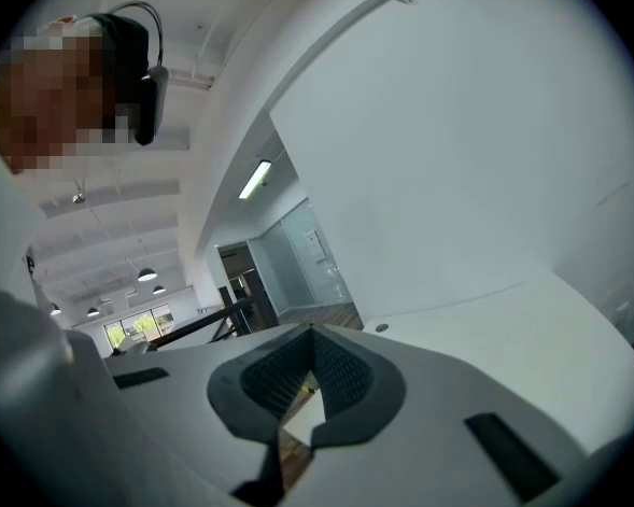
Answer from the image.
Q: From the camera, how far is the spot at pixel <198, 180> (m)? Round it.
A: 1.8 m.
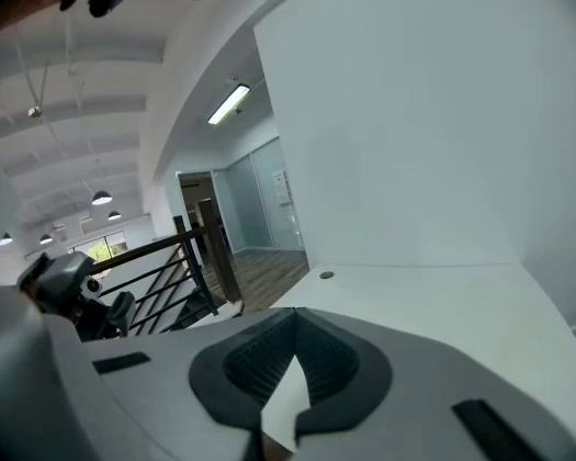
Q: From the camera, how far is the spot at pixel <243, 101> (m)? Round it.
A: 2.6 m.
